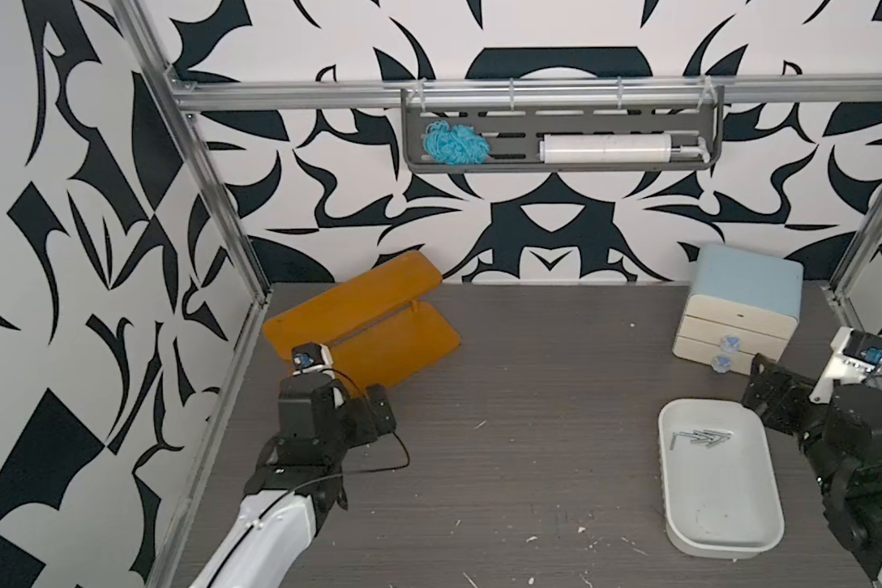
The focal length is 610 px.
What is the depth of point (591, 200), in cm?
112.1
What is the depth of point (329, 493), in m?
0.641
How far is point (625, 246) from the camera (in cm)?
119.7
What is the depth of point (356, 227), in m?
1.151
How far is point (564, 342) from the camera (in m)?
1.141
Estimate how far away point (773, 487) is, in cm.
88.1
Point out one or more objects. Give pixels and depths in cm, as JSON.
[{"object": "white roll in rack", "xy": [553, 148], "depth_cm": 91.7}, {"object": "teal scrubber ball", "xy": [445, 140], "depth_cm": 92.1}]
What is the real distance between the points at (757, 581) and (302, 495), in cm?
63.2
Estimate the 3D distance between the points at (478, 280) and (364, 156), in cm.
33.2
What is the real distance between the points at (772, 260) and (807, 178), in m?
0.169
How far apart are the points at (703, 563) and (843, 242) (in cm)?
70.3
